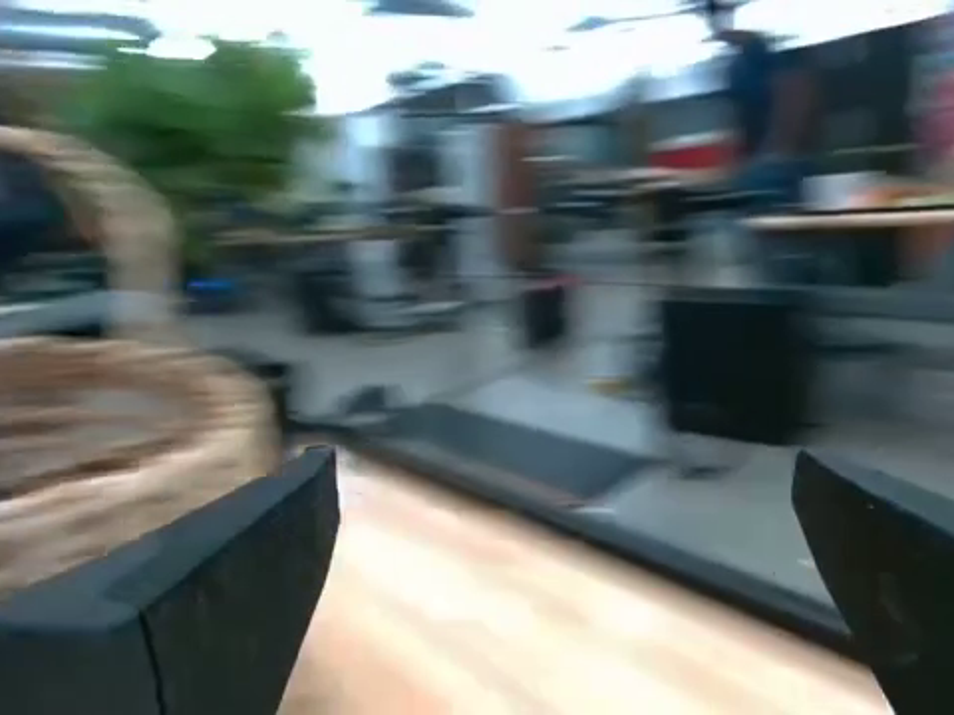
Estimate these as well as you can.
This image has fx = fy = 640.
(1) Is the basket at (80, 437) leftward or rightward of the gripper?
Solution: left
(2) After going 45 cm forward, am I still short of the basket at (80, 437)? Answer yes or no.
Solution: no
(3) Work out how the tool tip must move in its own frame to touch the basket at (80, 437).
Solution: left by 25.8 cm / down by 11.2 cm / forward by 22.7 cm
